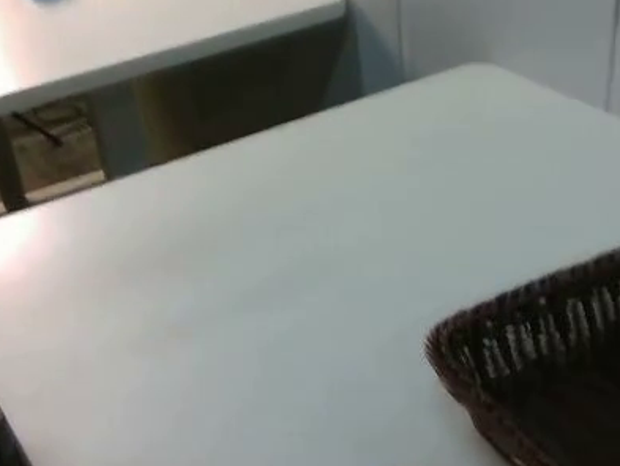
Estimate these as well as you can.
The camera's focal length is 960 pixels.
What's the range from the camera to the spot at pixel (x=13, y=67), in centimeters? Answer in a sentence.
From the viewpoint of this photo, the spot at pixel (x=13, y=67) is 129.3 centimeters away.
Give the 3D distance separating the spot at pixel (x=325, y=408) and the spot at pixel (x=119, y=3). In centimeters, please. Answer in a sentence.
The distance from the spot at pixel (x=325, y=408) to the spot at pixel (x=119, y=3) is 97.5 centimeters.
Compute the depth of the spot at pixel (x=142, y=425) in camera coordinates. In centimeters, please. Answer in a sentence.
The spot at pixel (x=142, y=425) is at a depth of 68.2 centimeters.
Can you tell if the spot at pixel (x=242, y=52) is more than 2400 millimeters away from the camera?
No.
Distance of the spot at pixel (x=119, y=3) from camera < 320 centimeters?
Yes.
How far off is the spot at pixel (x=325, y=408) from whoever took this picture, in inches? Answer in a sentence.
The camera is separated from the spot at pixel (x=325, y=408) by 26.7 inches.
